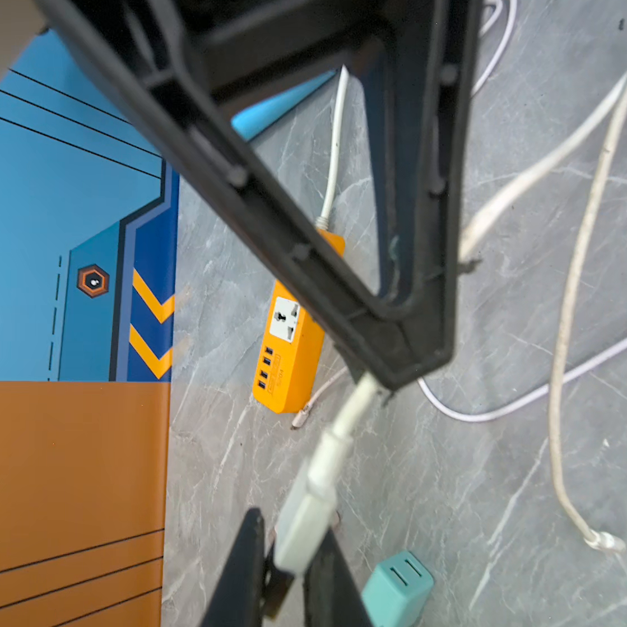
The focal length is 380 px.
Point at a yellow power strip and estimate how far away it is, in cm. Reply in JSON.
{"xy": [292, 343], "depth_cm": 33.4}
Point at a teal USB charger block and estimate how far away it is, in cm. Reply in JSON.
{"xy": [396, 590], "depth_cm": 22.9}
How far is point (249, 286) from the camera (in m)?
0.45
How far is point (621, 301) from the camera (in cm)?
19.7
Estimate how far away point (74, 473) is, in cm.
49.5
